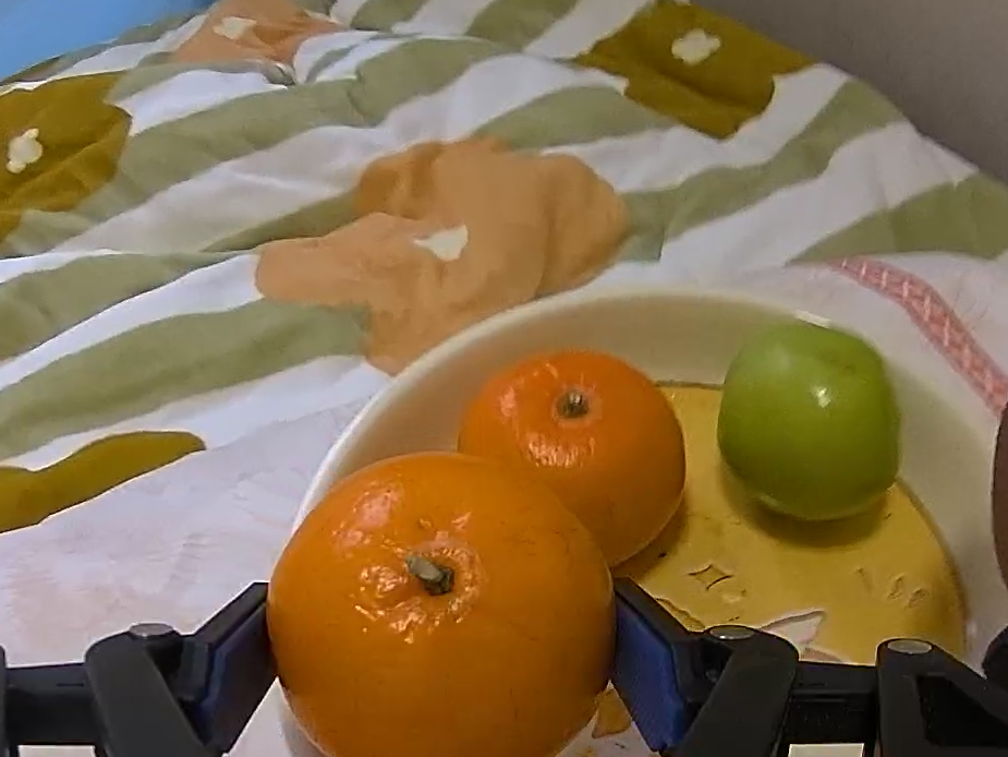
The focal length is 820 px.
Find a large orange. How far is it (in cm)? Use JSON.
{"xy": [441, 604], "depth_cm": 12.4}
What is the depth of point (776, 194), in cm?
58.4
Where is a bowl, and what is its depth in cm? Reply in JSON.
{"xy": [677, 334], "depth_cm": 24.4}
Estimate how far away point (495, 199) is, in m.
0.621
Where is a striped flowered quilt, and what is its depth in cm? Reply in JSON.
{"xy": [186, 236], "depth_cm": 65.3}
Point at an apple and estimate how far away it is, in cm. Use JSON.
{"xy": [811, 408], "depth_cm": 19.1}
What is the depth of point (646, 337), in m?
0.246
